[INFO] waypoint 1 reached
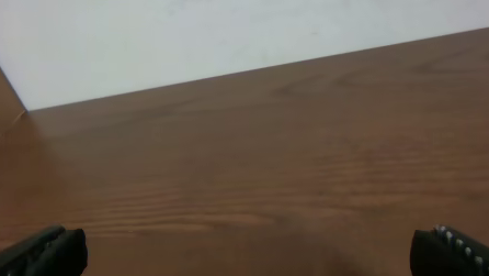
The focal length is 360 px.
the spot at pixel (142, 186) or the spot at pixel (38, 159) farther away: The spot at pixel (38, 159)
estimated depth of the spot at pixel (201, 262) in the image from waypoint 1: 31.3 centimetres
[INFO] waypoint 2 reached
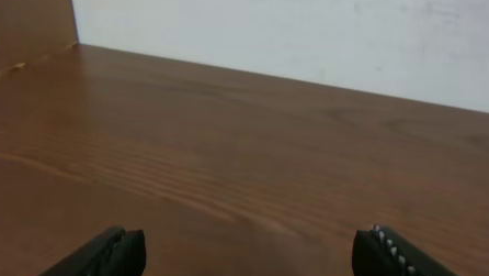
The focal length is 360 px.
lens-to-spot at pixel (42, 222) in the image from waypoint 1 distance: 41.7 centimetres
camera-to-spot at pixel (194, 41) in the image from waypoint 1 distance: 61.1 centimetres
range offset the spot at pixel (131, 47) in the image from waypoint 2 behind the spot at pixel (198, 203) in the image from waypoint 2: 34.9 centimetres
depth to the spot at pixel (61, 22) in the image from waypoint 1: 62.0 centimetres
